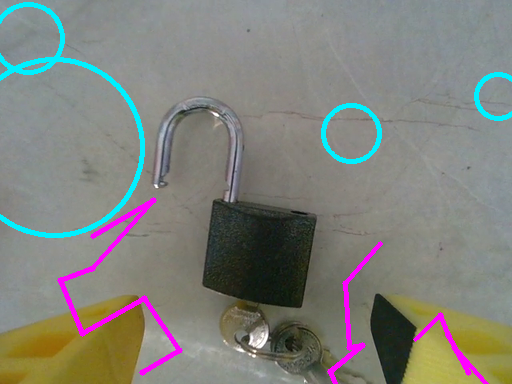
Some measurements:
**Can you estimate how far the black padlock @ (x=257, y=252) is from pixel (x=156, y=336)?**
0.053 metres

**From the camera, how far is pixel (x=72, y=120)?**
0.108 metres

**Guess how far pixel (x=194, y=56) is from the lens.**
0.102 metres

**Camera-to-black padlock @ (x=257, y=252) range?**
0.094 metres

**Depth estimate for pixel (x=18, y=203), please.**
0.112 metres

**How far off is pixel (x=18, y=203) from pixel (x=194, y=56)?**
0.081 metres

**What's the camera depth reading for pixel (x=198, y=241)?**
0.108 metres

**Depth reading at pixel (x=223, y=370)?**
0.111 metres

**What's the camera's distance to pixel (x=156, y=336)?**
0.112 metres

